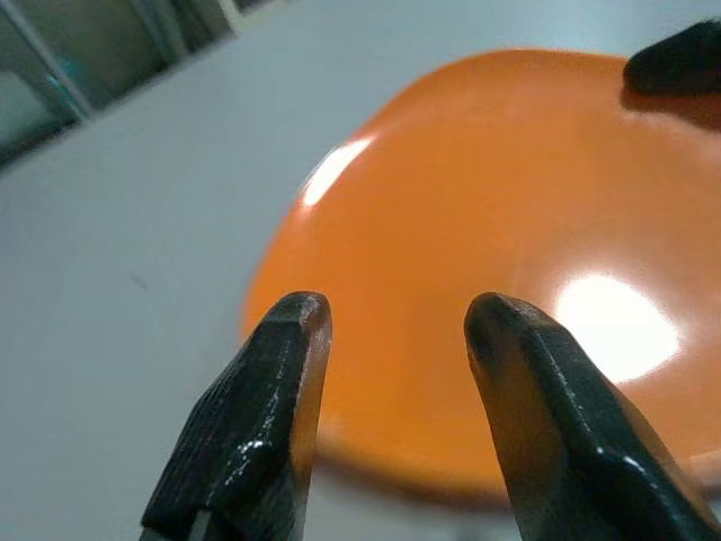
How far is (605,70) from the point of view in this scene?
0.234 meters

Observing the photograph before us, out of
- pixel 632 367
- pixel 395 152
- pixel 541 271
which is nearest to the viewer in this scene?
pixel 632 367

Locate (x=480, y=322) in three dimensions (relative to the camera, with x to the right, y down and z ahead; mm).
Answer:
(24, 11, 92)

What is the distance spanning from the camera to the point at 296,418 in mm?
66

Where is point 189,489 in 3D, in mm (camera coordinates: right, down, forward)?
(-21, 27, 56)

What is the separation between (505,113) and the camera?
0.795ft

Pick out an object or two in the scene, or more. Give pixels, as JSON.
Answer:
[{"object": "plate", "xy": [506, 202]}]

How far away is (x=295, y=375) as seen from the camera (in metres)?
0.069

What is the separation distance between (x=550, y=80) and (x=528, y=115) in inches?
1.08

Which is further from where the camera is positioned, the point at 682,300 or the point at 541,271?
the point at 541,271

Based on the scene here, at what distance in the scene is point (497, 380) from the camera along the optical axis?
3.35 inches

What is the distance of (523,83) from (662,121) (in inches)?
2.84

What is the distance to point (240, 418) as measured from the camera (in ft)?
0.202

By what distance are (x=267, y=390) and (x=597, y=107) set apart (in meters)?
0.229

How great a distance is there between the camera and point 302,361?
7.2 cm

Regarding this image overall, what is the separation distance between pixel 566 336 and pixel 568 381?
0.035 feet

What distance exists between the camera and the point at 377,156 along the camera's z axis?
0.835 feet

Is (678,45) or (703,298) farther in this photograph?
(678,45)
